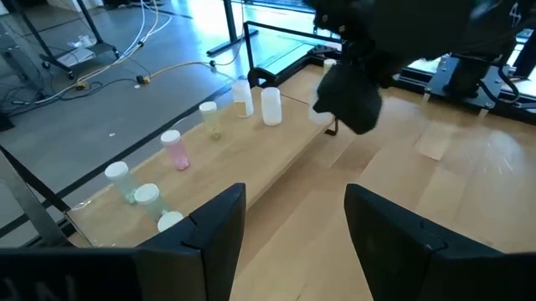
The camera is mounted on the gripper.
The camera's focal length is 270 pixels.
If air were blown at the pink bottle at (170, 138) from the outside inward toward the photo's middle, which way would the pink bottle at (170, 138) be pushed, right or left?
Right

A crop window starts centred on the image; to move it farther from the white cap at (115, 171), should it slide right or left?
Right

